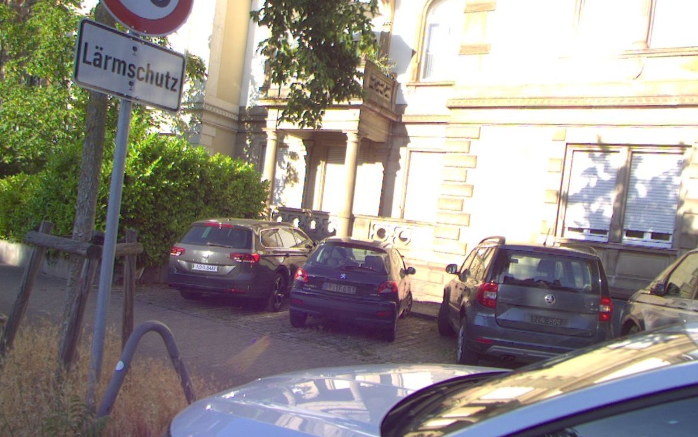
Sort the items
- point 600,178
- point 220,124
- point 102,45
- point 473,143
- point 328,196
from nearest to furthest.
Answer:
1. point 102,45
2. point 600,178
3. point 473,143
4. point 328,196
5. point 220,124

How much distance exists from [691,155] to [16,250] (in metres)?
13.2

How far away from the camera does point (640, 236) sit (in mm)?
11557

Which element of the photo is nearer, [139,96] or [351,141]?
[139,96]

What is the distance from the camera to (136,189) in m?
10.5

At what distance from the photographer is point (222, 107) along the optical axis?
60.1 ft

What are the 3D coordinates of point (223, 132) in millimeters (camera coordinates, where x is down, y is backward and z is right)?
(-2593, -18436, -3939)

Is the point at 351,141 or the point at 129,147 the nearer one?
the point at 129,147

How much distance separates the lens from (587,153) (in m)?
11.9

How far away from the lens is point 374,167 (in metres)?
16.0

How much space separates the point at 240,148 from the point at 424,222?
6.94 metres

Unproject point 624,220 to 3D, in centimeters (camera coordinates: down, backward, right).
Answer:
(3, -1134, 547)

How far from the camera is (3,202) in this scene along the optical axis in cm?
1166

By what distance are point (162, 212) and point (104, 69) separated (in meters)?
8.33

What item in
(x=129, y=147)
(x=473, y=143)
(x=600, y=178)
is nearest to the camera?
(x=129, y=147)

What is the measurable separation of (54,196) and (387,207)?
8215mm

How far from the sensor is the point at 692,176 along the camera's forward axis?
10578 mm

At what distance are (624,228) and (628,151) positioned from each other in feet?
4.77

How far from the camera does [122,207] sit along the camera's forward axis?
1051 centimetres

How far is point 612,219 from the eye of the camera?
11.5 metres

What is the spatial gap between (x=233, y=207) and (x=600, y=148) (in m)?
7.62

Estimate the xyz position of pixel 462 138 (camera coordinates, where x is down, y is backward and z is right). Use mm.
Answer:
(-1721, -13076, 2573)

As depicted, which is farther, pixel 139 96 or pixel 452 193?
pixel 452 193
